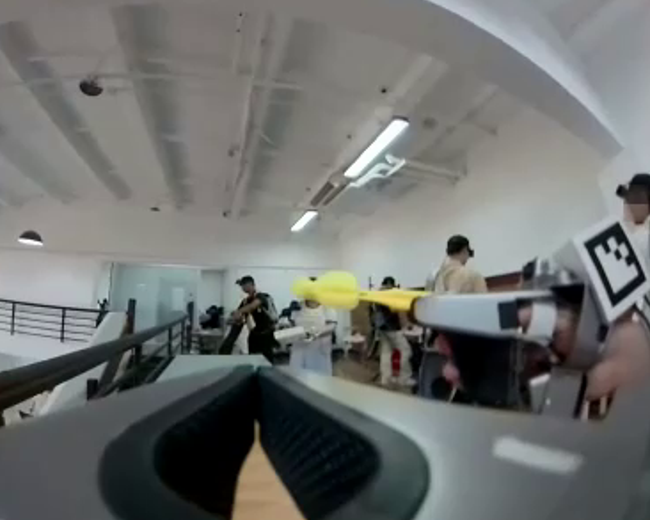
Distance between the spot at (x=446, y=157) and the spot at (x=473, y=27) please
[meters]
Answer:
3.11 m
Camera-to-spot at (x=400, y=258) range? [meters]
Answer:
4.74 m
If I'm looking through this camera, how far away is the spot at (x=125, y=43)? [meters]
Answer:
1.54 m
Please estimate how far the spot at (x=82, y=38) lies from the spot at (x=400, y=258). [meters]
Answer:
5.28 m
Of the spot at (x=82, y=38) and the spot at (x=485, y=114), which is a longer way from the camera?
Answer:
The spot at (x=485, y=114)
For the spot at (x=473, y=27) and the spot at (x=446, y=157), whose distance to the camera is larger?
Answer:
The spot at (x=446, y=157)
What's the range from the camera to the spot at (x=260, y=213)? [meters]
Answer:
5.98 m
